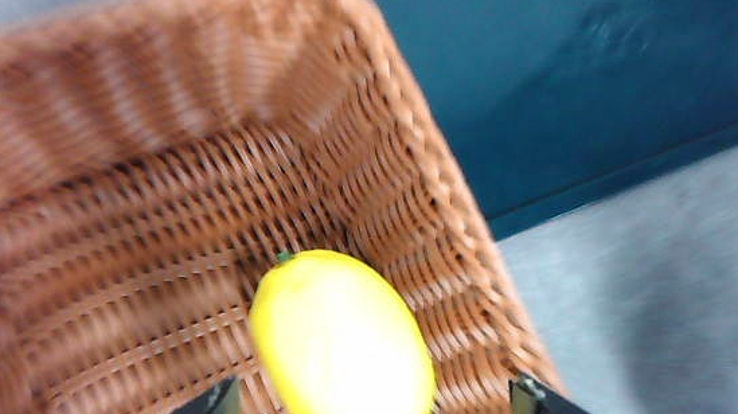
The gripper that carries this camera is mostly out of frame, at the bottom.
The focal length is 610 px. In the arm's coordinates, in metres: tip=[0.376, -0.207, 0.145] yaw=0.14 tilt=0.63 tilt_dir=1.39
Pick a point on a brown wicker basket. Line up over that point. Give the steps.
Brown wicker basket: at (140, 191)
Where the gripper would land: (330, 403)
Error right in the image ≈ -0.071 m
Error up in the image ≈ 0.085 m
Image right, in the arm's axes = (cos(yaw), sin(yaw)) = (cos(0.14), sin(0.14)) = (0.990, 0.140)
Image up, in the arm's axes = (-sin(yaw), cos(yaw)) = (-0.140, 0.990)
Move = error right · image right + error up · image up = -0.071 · (0.990, 0.140) + 0.085 · (-0.140, 0.990) = (-0.082, 0.074) m
New position = tip + move = (0.376, -0.207) + (-0.082, 0.074) = (0.294, -0.133) m
Distance to move = √((-0.082)² + 0.074²) = 0.110 m
Lined up already (within 0.02 m)? 0.110 ≥ 0.02, so no
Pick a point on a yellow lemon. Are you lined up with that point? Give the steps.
Yellow lemon: at (342, 354)
Where the gripper would land: (330, 403)
Error right in the image ≈ 0.003 m
Error up in the image ≈ 0.015 m
Image right, in the arm's axes = (cos(yaw), sin(yaw)) = (cos(0.14), sin(0.14)) = (0.990, 0.140)
Image up, in the arm's axes = (-sin(yaw), cos(yaw)) = (-0.140, 0.990)
Move = error right · image right + error up · image up = 0.003 · (0.990, 0.140) + 0.015 · (-0.140, 0.990) = (0.001, 0.015) m
New position = tip + move = (0.376, -0.207) + (0.001, 0.015) = (0.377, -0.192) m
Distance to move = √(0.001² + 0.015²) = 0.015 m
Lined up (within 0.02 m)? 0.015 < 0.02, so yes
